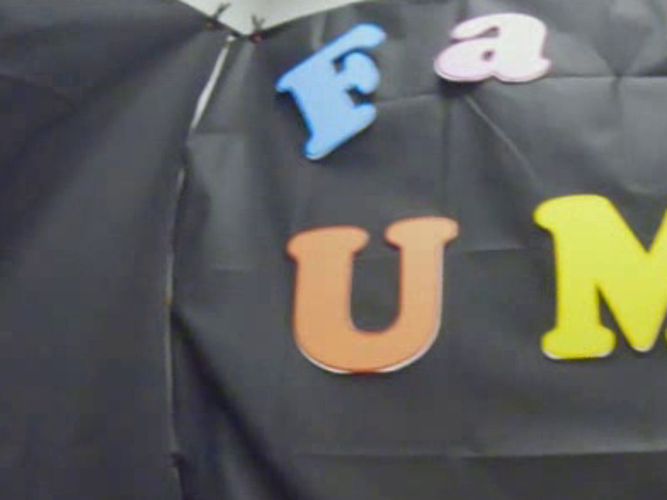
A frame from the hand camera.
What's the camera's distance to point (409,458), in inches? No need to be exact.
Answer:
33 in
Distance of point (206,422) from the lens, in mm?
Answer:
999 mm
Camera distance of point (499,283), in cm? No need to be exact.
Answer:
90 cm
